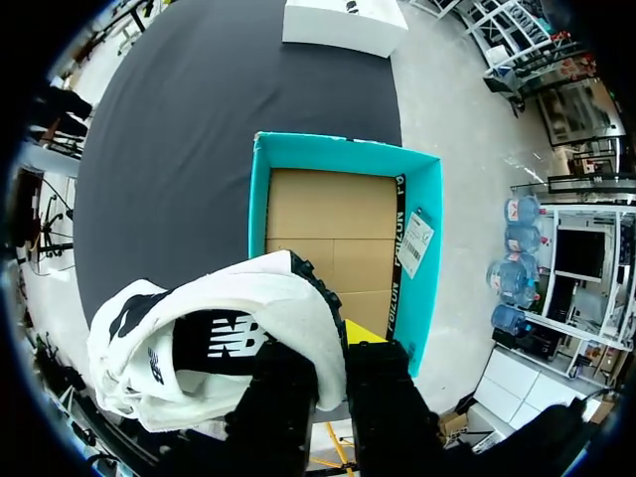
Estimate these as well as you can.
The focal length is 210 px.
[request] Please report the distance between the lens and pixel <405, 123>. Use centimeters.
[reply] Roughly 128 cm.
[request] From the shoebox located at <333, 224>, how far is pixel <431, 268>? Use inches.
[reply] Roughly 8 in.
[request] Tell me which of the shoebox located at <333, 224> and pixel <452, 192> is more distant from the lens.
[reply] Pixel <452, 192>.
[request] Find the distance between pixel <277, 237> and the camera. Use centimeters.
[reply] Roughly 39 cm.
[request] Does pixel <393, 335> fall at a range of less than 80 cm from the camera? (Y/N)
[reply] Y.
